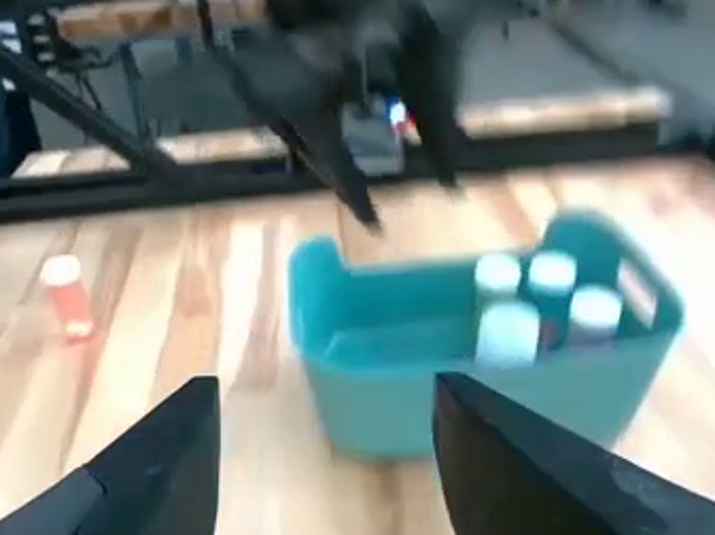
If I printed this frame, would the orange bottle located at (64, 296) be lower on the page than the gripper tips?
no
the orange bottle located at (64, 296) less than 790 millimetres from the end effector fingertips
yes
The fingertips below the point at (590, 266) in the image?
yes
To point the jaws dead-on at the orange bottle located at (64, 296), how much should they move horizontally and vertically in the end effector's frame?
164 millimetres left; 122 millimetres down
